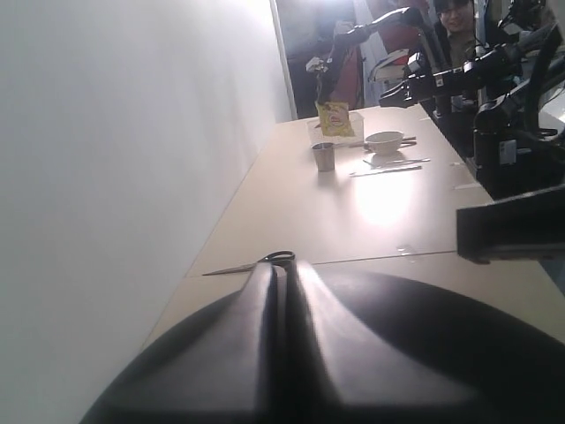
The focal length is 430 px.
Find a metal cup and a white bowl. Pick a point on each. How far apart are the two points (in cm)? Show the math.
Metal cup: pixel (324, 157), depth ≈ 128.2 cm
White bowl: pixel (383, 140), depth ≈ 138.1 cm
Offset in the image plane ≈ 20.6 cm
Depth offset = 138.1 - 128.2 = 9.9 cm
Straight-line distance = √(offset in the image plane² + depth offset²) = √(20.6² + 9.9²) = 22.9 cm
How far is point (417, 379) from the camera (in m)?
0.062
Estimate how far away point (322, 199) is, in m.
1.094
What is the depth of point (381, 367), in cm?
6.6
